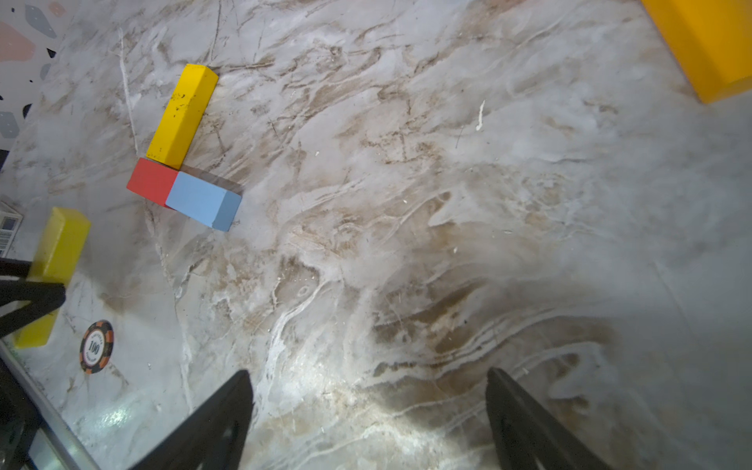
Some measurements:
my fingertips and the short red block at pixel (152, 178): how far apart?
About 246 millimeters straight-line.
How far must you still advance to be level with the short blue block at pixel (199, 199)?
126 millimeters forward.
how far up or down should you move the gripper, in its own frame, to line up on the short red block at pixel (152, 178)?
The gripper's vertical error to the short red block at pixel (152, 178), expressed in its own frame, is 26 millimeters up.
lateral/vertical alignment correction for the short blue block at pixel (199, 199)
Approximately 131 millimeters to the left and 20 millimeters up.
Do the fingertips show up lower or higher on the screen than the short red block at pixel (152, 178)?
The fingertips are lower in the picture.
